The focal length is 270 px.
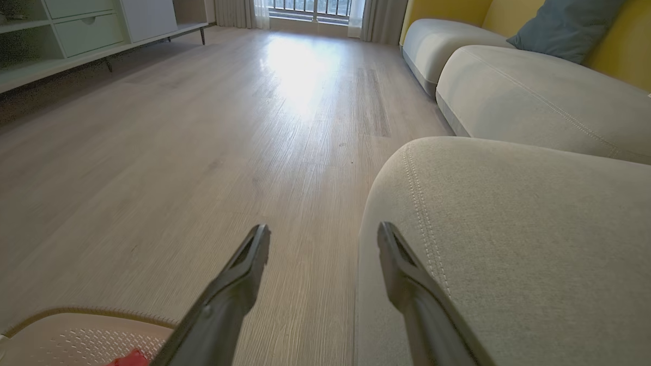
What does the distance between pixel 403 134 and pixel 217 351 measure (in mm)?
1231

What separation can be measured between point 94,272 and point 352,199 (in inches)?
25.78

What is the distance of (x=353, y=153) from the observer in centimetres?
105.0

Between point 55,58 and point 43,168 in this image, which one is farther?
point 55,58

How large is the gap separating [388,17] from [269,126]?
2562 millimetres

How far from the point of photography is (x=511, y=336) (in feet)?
0.569

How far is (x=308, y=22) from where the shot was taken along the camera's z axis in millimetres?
3069

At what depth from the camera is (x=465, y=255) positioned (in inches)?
9.09

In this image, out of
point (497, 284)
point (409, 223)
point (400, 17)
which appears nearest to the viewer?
point (497, 284)

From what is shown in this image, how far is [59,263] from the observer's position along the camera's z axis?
56.5 cm

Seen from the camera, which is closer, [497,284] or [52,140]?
[497,284]

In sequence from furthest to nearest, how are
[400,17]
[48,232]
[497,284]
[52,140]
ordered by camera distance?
[400,17], [52,140], [48,232], [497,284]

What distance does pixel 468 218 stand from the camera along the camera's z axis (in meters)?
0.264

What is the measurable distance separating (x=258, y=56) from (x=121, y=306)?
2003 mm

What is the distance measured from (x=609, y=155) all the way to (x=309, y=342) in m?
0.685

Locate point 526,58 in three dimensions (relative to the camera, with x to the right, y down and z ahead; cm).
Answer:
(76.4, -47.6, 102.7)

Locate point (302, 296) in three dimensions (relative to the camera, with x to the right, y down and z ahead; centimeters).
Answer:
(-4.8, 23.7, 56.1)

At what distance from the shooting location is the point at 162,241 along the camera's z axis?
63.6 centimetres

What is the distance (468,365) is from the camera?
2.17 inches

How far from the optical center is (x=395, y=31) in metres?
3.046

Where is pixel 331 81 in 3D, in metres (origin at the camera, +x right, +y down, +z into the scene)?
(0.038, -0.639, 1.726)

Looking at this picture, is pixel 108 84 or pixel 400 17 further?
pixel 400 17

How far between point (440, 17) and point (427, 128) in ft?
5.045
